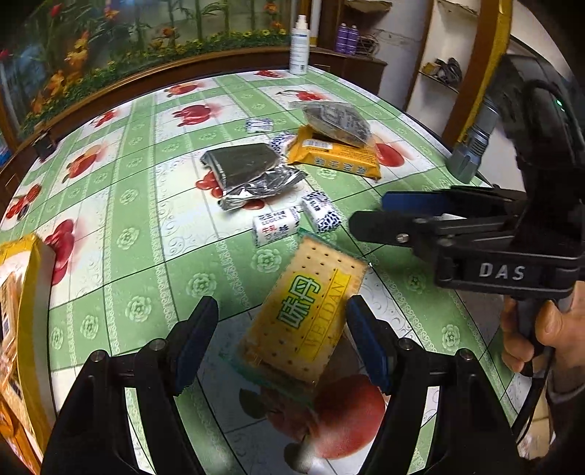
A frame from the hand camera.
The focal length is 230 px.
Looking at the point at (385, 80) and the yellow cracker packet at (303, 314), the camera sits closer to the yellow cracker packet at (303, 314).
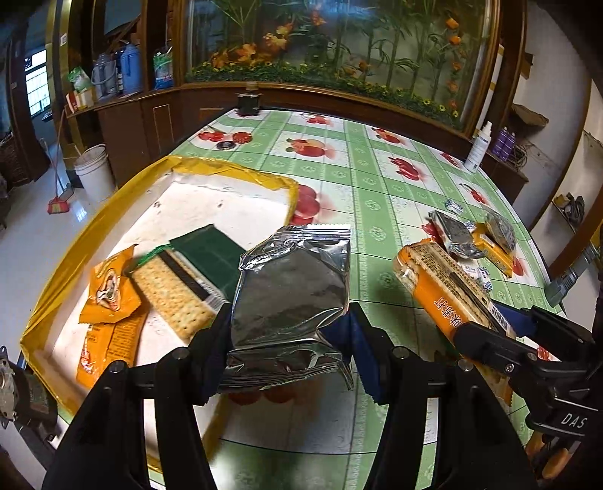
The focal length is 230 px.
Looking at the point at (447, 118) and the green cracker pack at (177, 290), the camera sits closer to the green cracker pack at (177, 290).
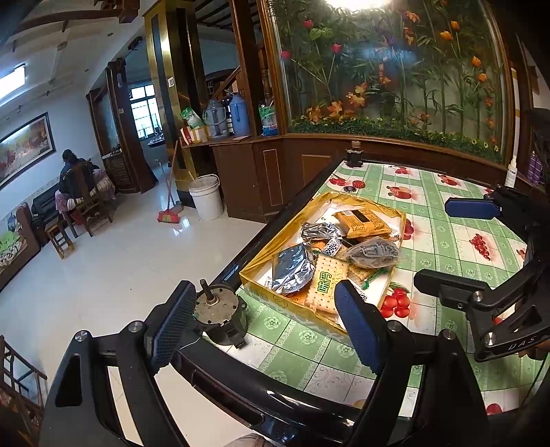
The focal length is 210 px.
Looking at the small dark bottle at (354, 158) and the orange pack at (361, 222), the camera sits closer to the orange pack.
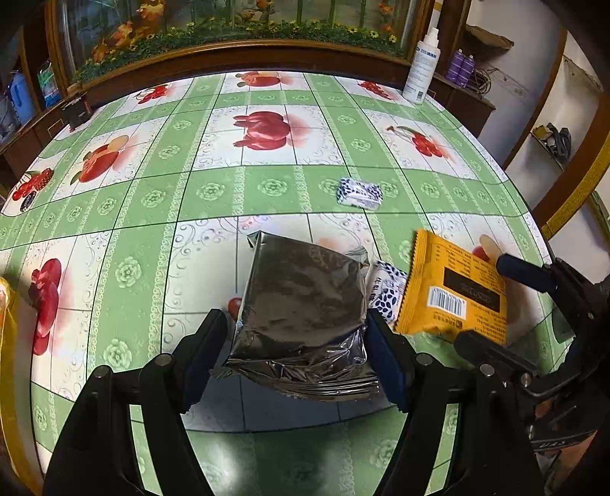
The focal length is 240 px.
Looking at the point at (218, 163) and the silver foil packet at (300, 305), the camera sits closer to the silver foil packet at (300, 305).
